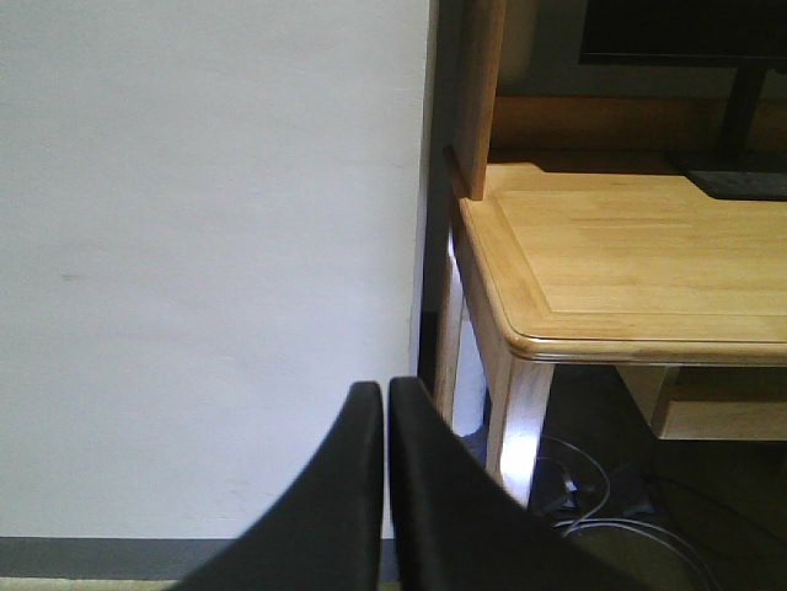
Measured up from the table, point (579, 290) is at 0 mm.
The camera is 292 mm above the table.
